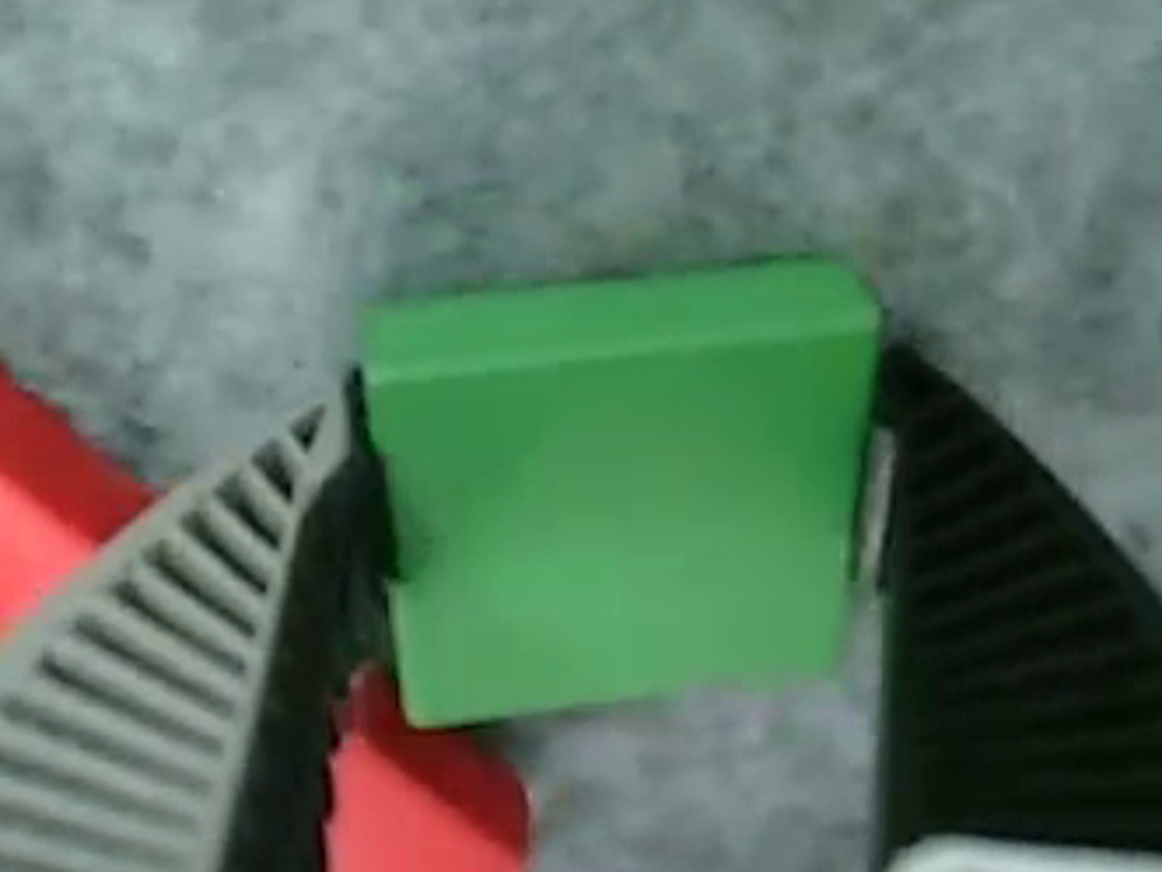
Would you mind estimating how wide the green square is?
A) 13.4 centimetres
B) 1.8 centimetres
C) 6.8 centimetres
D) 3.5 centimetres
D

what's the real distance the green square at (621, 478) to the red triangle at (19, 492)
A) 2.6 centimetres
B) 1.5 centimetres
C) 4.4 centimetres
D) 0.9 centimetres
C

